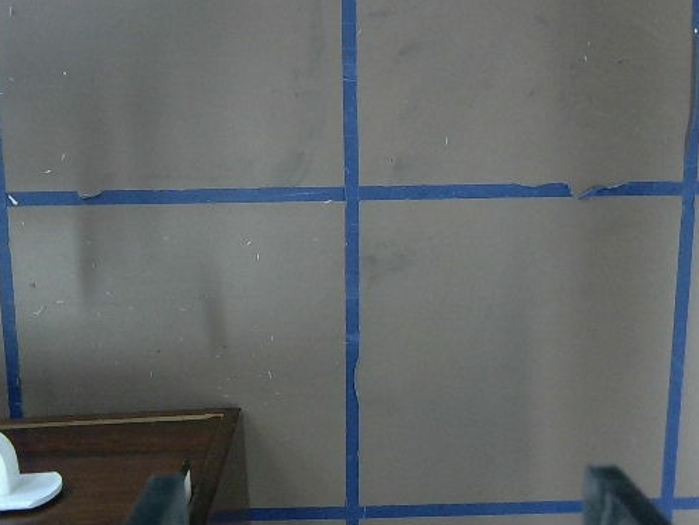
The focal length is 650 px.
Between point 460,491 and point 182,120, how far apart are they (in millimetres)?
336

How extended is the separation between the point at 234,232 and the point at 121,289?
8.9 centimetres

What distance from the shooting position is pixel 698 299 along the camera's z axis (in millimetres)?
476

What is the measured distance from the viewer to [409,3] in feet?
1.418

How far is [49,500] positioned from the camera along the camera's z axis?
0.367 metres

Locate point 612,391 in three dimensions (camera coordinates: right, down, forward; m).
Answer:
(0.192, 0.094, 0.485)

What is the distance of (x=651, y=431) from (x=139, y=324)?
38.2cm

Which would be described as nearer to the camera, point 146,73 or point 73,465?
point 73,465

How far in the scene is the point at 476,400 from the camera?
0.481m

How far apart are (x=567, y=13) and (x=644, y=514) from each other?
39.2 cm

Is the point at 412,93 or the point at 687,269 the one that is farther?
the point at 687,269

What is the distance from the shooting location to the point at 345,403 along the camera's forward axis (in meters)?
0.477

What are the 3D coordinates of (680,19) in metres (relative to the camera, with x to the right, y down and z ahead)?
(0.223, -0.165, 0.442)

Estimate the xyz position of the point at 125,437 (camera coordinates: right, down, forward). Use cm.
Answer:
(-15.1, 11.7, 43.8)

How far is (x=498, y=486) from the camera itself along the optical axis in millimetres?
493

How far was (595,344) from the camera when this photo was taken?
0.478m

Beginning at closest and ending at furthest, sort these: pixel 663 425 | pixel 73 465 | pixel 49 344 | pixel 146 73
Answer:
1. pixel 73 465
2. pixel 146 73
3. pixel 49 344
4. pixel 663 425

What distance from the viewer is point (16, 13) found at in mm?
422

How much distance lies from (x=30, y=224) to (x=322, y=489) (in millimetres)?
282

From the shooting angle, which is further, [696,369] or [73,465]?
[696,369]

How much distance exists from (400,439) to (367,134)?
0.729 feet

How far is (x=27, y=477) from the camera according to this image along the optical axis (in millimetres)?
349

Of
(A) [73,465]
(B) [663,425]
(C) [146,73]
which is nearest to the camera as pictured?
(A) [73,465]
